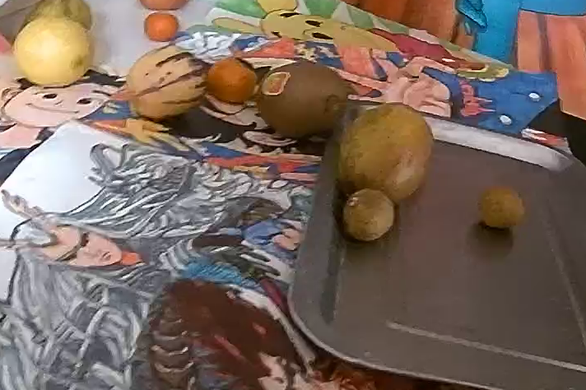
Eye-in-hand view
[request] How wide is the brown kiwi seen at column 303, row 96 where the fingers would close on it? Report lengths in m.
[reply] 0.058 m.
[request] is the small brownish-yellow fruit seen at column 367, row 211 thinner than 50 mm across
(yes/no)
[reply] Yes.
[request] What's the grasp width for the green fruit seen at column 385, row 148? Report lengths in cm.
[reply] 5.2 cm.
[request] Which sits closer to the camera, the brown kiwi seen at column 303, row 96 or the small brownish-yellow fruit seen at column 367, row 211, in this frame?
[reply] The small brownish-yellow fruit.
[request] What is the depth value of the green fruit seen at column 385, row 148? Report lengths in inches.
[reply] 12.7 in.
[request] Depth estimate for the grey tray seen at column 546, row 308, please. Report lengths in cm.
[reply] 29.1 cm.
